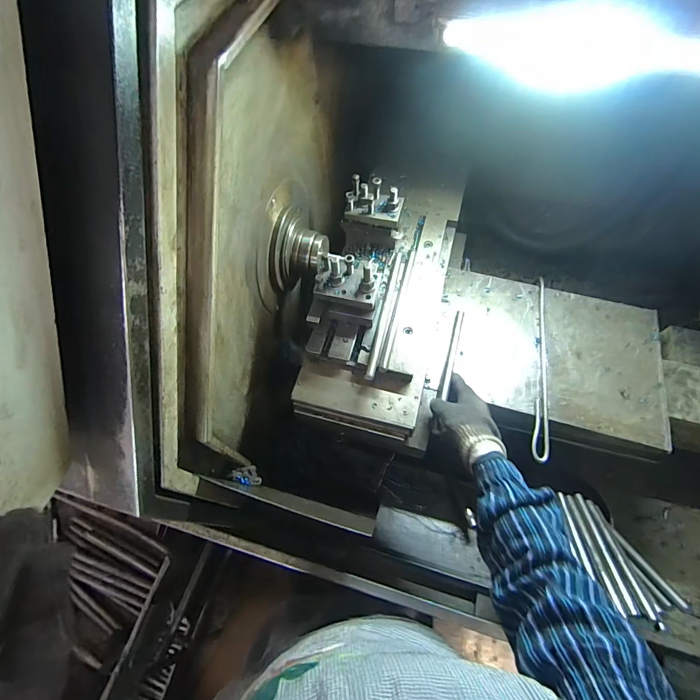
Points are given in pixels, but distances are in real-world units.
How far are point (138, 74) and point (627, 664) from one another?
0.57 meters

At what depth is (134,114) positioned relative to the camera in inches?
10.74

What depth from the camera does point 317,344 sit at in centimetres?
62.4

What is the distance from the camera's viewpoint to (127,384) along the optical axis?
1.094 ft

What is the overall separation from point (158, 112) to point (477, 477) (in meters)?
0.52

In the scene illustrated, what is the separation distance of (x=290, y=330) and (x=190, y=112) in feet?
1.50

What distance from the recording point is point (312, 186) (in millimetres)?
714

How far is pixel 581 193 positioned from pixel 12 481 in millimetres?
1183

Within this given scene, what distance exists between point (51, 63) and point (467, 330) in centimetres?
64.9

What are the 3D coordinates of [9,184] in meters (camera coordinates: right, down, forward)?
(-0.231, -0.113, 0.249)

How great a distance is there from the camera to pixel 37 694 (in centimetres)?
22.0

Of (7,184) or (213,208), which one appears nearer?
(7,184)

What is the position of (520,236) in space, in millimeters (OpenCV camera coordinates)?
(488, -325, 1050)

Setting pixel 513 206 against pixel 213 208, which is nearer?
pixel 213 208

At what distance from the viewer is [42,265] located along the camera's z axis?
0.28 m

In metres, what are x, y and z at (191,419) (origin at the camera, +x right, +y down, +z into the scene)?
(-0.203, 0.090, 0.471)

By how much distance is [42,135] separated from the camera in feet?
0.85

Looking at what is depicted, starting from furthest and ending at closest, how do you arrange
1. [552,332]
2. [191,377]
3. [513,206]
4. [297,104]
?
[513,206], [552,332], [297,104], [191,377]

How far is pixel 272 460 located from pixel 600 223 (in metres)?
0.99

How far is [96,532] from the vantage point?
0.87 metres

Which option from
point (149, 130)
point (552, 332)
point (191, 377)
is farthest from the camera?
point (552, 332)

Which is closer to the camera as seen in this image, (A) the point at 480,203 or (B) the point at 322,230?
(B) the point at 322,230

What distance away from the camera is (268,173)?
52.3 centimetres
